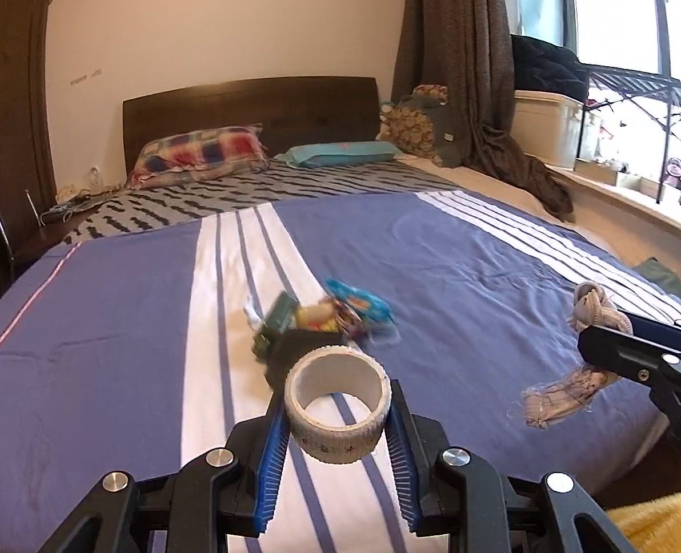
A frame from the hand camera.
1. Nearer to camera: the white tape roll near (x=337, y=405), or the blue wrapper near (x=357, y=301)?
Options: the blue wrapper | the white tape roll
the white tape roll
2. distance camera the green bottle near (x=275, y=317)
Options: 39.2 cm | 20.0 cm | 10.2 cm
39.2 cm
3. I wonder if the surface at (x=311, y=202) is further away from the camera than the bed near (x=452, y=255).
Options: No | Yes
Yes
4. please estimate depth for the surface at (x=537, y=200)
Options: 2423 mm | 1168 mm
1168 mm
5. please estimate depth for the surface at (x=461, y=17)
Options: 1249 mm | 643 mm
1249 mm
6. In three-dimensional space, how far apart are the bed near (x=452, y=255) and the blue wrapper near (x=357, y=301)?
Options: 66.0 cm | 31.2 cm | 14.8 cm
31.2 cm
